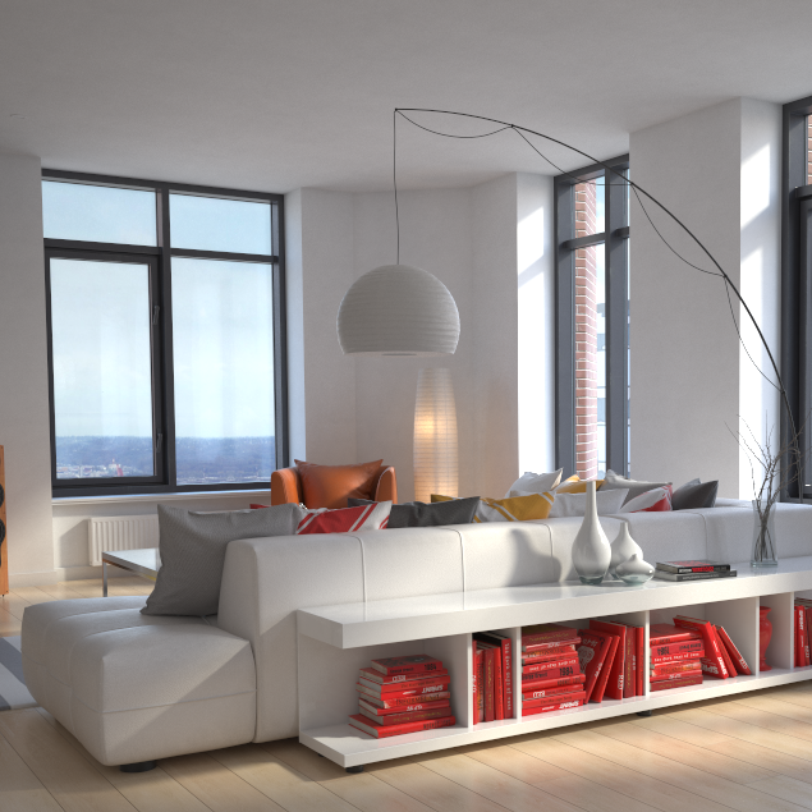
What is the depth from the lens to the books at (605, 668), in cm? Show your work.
Edge pixels: (599, 622), (599, 702)
Physical span across the line of sight: about 30.6 cm
Span in pixels = 702 - 622 = 80 px
Focal length: about 1130 px
Distance from the camera = focal length * physical span / span in pixels = 1130 * 30.6 / 80 = 432.2 cm
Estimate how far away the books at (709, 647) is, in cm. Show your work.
Edge pixels: (688, 617), (723, 679)
Physical span across the line of sight: about 29.2 cm
Span in pixels = sqrt((723 - 688)^2 + (679 - 617)^2) = 71 px
Distance from the camera = focal length * physical span / span in pixels = 1130 * 29.2 / 71 = 464.7 cm
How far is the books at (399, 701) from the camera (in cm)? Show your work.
Edge pixels: (359, 699), (448, 700)
Physical span across the line of sight: about 30.8 cm
Span in pixels = sqrt((448 - 359)^2 + (700 - 699)^2) = 89 px
Distance from the camera = focal length * physical span / span in pixels = 1130 * 30.8 / 89 = 391.1 cm
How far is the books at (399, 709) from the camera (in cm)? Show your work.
Edge pixels: (359, 707), (451, 707)
Physical span across the line of sight: about 31.8 cm
Span in pixels = 451 - 359 = 92 px
Distance from the camera = focal length * physical span / span in pixels = 1130 * 31.8 / 92 = 390.6 cm
